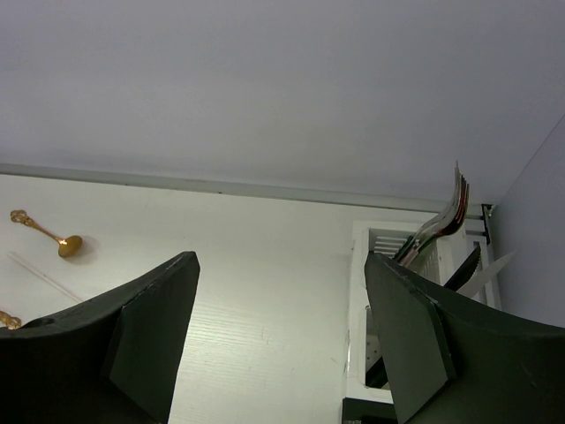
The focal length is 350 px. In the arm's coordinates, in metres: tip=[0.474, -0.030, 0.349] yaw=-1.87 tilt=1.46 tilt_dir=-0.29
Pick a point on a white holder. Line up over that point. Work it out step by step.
White holder: pixel (388, 241)
Going straight down, the gripper lands at: (305, 384)
Gap right in the picture ≈ 0.107 m
Gap up in the picture ≈ 0.138 m
Picture right, in the arm's axes = (cos(yaw), sin(yaw)) = (cos(-1.87), sin(-1.87)) = (-0.295, -0.956)
Picture up, in the arm's axes = (-sin(yaw), cos(yaw)) = (0.956, -0.295)
Move = gap right × picture right + gap up × picture up = 0.107 × (-0.295, -0.956) + 0.138 × (0.956, -0.295) = (0.100, -0.143) m
Target = tip + move = (0.474, -0.030) + (0.100, -0.143) = (0.574, -0.173) m
Length of the move = √(0.100² + (-0.143)²) = 0.174 m
Lined up before moving (within 0.02 m)? 0.174 ≥ 0.02, so no
